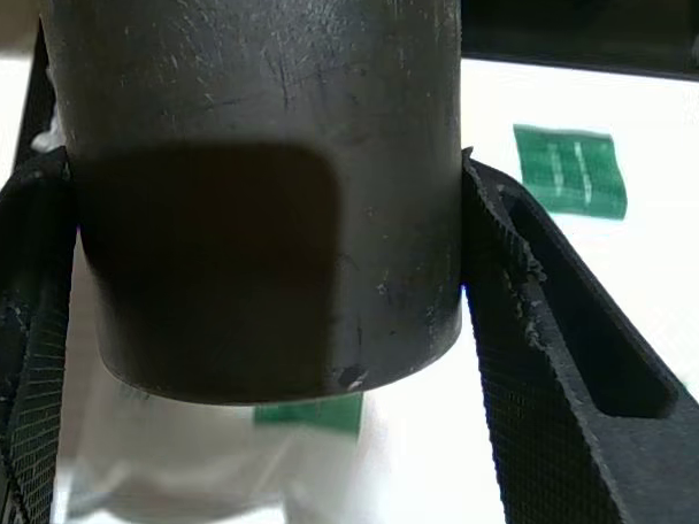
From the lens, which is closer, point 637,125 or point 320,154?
point 320,154

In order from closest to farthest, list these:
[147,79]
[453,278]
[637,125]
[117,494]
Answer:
[147,79], [453,278], [117,494], [637,125]

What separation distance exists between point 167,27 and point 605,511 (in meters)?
0.07

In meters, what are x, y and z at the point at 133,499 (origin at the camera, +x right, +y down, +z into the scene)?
(-0.054, 0.059, 0.181)

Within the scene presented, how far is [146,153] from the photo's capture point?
99 mm

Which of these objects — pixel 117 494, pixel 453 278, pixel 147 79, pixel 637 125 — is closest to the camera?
pixel 147 79

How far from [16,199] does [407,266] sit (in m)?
0.06

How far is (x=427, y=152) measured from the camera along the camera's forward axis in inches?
4.39

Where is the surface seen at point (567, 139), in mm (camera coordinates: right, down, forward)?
(63, -37, 233)

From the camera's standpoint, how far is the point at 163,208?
101 mm

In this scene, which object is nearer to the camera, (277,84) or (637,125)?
(277,84)

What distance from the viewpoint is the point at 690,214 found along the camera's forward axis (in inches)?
9.20

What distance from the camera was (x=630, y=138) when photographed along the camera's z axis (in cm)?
23.8

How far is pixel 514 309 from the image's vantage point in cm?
11.0

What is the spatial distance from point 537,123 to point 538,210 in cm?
12.4

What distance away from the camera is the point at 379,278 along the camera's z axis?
0.11 metres

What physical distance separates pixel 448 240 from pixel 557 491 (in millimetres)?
40

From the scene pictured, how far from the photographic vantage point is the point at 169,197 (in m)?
0.10

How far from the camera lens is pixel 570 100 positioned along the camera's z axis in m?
0.24

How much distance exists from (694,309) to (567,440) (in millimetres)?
147

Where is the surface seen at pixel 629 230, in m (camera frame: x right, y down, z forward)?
(0.077, -0.009, 0.227)

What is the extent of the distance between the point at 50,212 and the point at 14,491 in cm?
4.2

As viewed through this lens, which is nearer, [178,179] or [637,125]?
[178,179]
